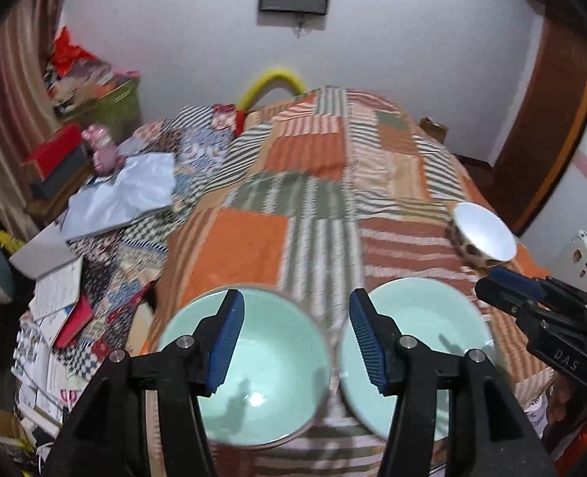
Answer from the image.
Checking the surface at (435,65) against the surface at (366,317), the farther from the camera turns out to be the surface at (435,65).
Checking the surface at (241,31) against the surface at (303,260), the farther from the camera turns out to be the surface at (241,31).
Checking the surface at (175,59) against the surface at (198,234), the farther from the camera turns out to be the surface at (175,59).
